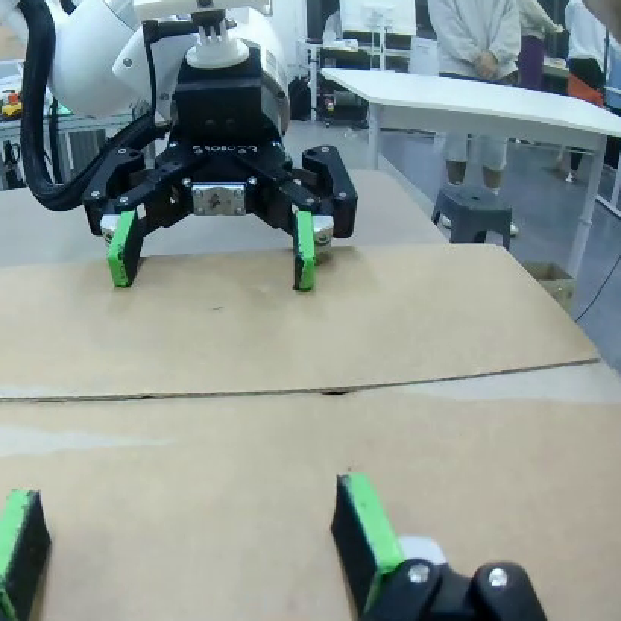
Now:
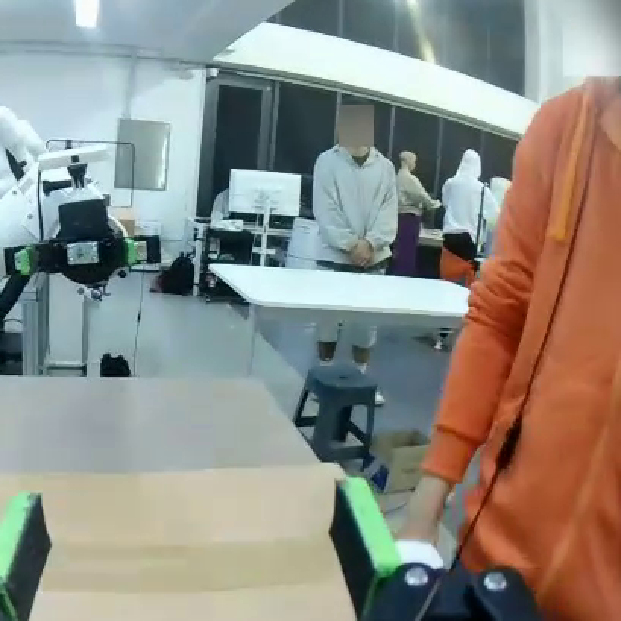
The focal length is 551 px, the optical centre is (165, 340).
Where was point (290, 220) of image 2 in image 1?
[408, 40]
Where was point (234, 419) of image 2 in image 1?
hidden
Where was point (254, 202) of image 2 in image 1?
[367, 21]
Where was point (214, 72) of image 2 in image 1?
out of view
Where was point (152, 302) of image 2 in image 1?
hidden
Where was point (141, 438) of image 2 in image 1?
[232, 237]
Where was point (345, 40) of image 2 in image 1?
out of view
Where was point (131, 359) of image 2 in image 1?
hidden
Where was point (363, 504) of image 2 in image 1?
on the gripper
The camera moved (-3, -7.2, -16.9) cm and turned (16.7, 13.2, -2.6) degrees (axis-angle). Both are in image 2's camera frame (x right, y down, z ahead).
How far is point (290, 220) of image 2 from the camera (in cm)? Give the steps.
In image 1: (408, 40)
Lens distortion: too large to triangulate
Depth ≈ 483.0 cm
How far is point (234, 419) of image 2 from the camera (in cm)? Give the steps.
In image 1: hidden, so can't triangulate
Depth ≈ 82.2 cm
